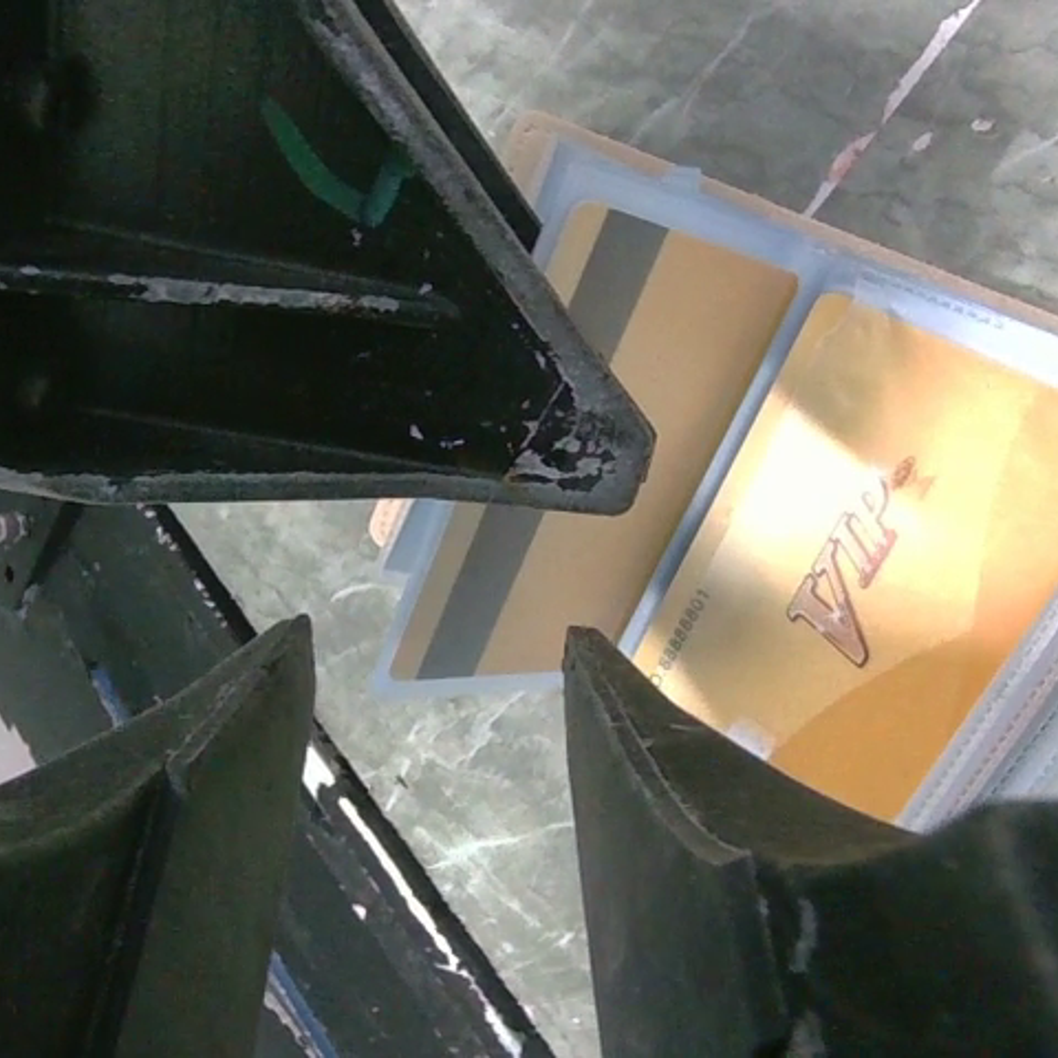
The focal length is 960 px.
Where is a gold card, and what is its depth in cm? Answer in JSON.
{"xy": [931, 474], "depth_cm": 14.6}
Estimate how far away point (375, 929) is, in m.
0.254
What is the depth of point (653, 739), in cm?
9.6
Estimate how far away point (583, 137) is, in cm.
19.1
